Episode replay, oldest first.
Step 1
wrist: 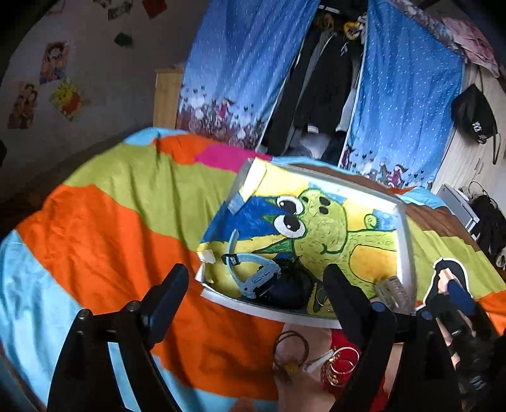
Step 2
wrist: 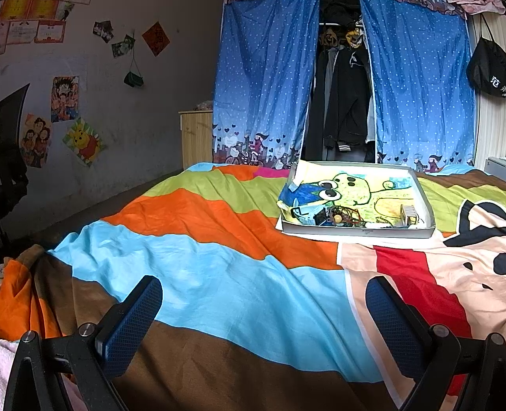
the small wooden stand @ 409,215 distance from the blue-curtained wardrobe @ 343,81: 1046 mm
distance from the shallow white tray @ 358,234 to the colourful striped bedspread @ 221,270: 290 mm
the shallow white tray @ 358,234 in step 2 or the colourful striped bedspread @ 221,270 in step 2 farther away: the shallow white tray
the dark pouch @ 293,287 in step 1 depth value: 258 mm
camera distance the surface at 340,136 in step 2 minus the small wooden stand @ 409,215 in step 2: 882 mm
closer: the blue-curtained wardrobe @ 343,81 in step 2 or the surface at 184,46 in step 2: the blue-curtained wardrobe @ 343,81 in step 2
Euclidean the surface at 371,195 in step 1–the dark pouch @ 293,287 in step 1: 252 mm
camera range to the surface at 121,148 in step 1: 397 mm
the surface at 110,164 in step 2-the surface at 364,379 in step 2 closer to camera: the surface at 364,379 in step 2
